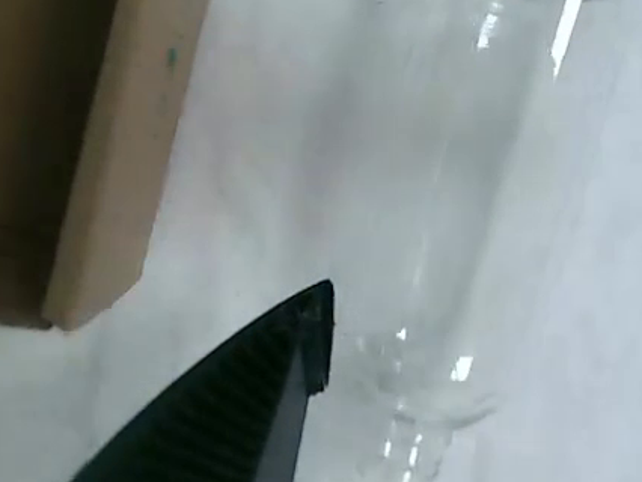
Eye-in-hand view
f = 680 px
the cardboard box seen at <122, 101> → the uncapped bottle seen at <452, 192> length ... 86 mm.
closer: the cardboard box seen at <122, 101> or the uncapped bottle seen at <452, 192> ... The cardboard box.
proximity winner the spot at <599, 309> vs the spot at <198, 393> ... The spot at <198, 393>.
